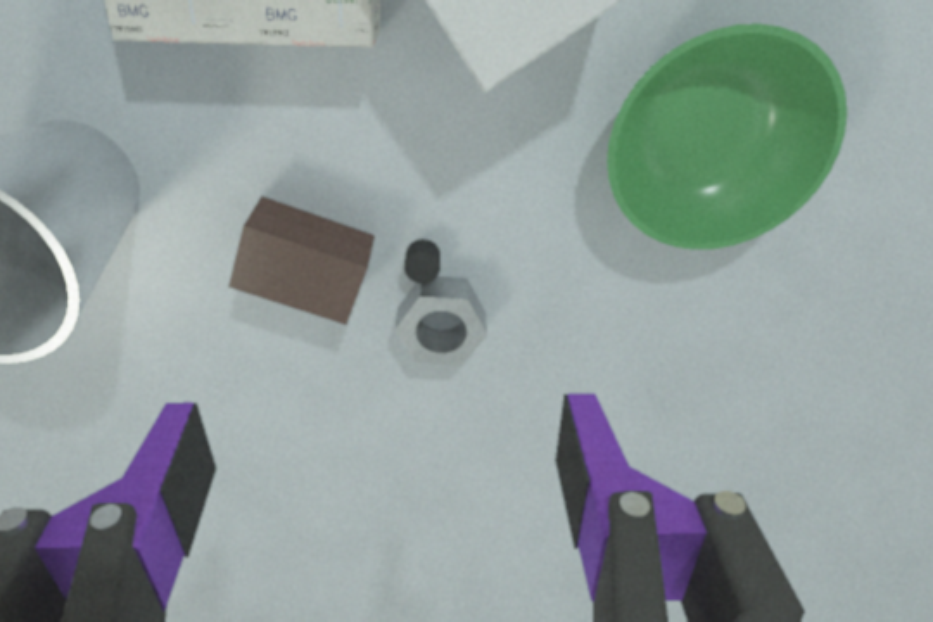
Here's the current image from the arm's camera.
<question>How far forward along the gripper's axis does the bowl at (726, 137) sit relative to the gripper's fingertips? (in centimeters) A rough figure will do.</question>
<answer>17 centimeters</answer>
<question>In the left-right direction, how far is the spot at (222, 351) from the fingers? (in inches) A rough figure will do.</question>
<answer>4 inches left</answer>
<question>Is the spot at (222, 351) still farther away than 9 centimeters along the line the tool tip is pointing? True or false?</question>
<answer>true</answer>
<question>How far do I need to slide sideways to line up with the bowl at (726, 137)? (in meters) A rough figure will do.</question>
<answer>0.14 meters right</answer>
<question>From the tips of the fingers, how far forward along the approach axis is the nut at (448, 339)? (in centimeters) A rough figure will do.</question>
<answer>17 centimeters</answer>
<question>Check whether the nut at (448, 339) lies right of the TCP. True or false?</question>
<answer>true</answer>
